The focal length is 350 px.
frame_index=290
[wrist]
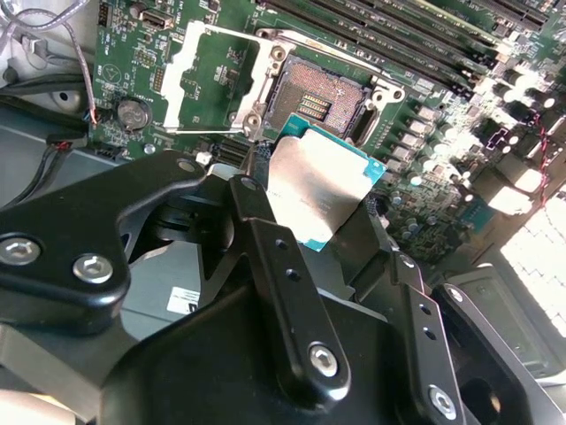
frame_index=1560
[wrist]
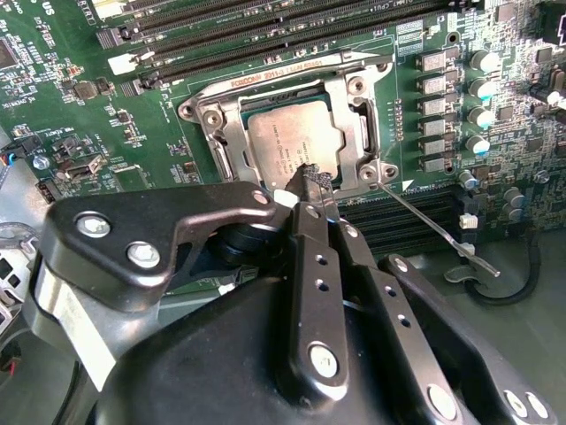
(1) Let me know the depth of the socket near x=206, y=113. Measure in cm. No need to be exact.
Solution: ~16 centimeters.
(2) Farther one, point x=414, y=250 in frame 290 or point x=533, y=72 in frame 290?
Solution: Point x=414, y=250 in frame 290.
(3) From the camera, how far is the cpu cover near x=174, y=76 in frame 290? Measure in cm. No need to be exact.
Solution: ~23 centimeters.
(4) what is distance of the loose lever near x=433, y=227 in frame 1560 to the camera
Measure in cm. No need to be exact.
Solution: ~20 centimeters.
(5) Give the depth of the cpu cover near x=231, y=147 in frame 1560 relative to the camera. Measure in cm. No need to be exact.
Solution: ~17 centimeters.
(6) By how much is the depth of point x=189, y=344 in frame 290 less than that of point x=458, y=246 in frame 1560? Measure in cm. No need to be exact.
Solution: 14 centimeters.
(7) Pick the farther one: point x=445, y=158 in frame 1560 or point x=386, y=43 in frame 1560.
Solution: Point x=445, y=158 in frame 1560.
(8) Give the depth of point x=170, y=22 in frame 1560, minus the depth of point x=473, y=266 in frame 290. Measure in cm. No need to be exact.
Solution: -12 centimeters.
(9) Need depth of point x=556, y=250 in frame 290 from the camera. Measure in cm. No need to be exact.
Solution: ~22 centimeters.
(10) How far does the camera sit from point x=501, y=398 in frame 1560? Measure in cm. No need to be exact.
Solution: ~8 centimeters.
